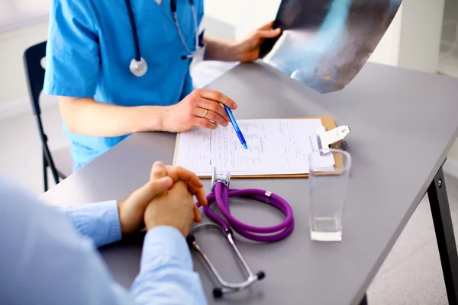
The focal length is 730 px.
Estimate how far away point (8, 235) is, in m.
0.828
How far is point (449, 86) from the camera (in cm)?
155.4
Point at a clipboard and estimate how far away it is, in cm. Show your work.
Pixel: (327, 126)
Edges: (174, 165), (340, 144)
Apparent span = sqrt((340 - 174)^2 + (165 - 144)^2) = 167 px
Real span ≈ 32.3 cm
Depth = focal length * real span / apparent span = 730 * 32.3 / 167 = 141.2 cm
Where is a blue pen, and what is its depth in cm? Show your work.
Pixel: (236, 126)
Edges: (225, 105), (246, 149)
Apparent span = sqrt((246 - 225)^2 + (149 - 105)^2) = 49 px
Real span ≈ 8.9 cm
Depth = focal length * real span / apparent span = 730 * 8.9 / 49 = 132.6 cm
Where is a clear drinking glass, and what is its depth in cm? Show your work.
Pixel: (327, 193)
Edges: (324, 240), (330, 149)
Apparent span = sqrt((330 - 324)^2 + (240 - 149)^2) = 91 px
Real span ≈ 14.3 cm
Depth = focal length * real span / apparent span = 730 * 14.3 / 91 = 114.7 cm
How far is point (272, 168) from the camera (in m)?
1.283
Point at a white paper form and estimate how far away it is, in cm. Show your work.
Pixel: (261, 151)
Edges: (177, 152), (330, 154)
Apparent span = sqrt((330 - 177)^2 + (154 - 152)^2) = 153 px
Real span ≈ 28.0 cm
Depth = focal length * real span / apparent span = 730 * 28.0 / 153 = 133.6 cm
